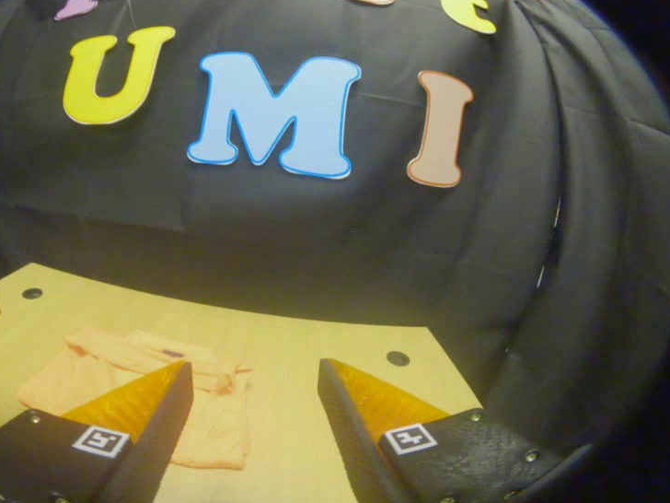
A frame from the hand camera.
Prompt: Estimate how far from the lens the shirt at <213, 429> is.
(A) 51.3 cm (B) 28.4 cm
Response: (B) 28.4 cm

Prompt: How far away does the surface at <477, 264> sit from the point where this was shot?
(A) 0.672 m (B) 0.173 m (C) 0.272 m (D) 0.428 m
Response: (A) 0.672 m

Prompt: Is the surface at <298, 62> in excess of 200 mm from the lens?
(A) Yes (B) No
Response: (A) Yes

